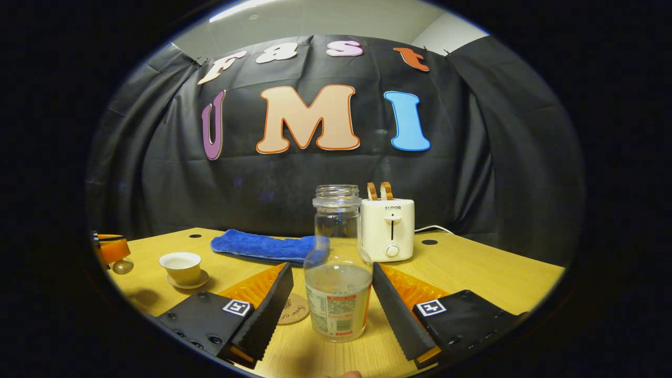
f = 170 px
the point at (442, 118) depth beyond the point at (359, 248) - 45.8cm
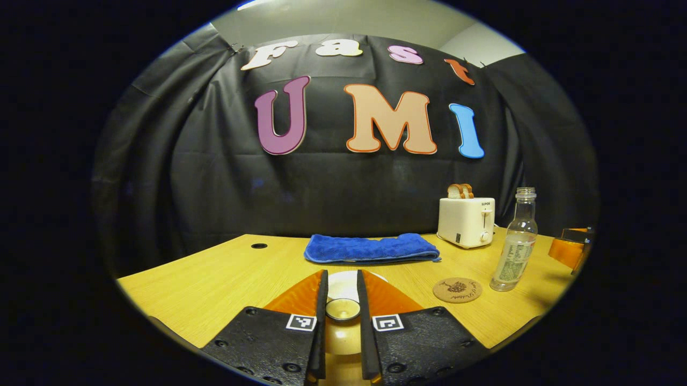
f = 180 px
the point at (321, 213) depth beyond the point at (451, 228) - 15.1cm
